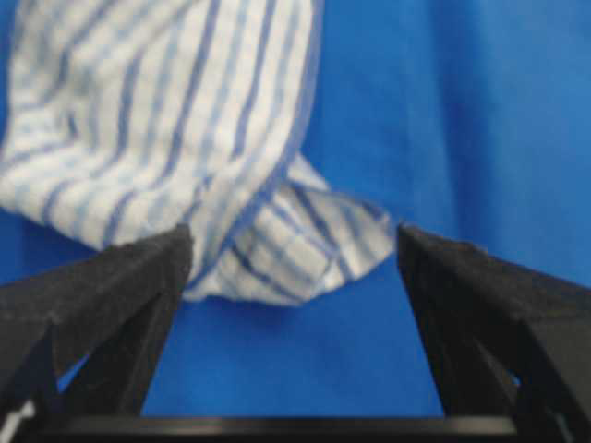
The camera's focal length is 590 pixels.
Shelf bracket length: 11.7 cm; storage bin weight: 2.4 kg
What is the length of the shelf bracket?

The shelf bracket is 11.7 cm long.

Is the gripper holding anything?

No, the gripper's fingers are open with nothing held between them.

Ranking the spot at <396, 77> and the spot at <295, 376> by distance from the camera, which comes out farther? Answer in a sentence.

Comparing how far the spot at <396, 77> and the spot at <295, 376> are from the camera, the farther is the spot at <396, 77>.

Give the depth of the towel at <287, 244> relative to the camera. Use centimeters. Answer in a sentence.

The towel at <287, 244> has a depth from the camera of 23.3 cm.

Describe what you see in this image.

A blue and white striped cloth lies crumpled on a bright blue surface, with part of it folded over. Two dark gripper fingers reach in from the lower left and lower right corners. On the right, the blue surface looks like fabric with a soft crease or fold running through it.

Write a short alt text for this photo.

A striped blue and white cloth on a blue surface, seen between two dark gripper fingers.

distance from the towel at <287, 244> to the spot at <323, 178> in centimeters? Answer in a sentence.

In the real scene, the towel at <287, 244> and the spot at <323, 178> are separated by 4.4 cm, point to point.

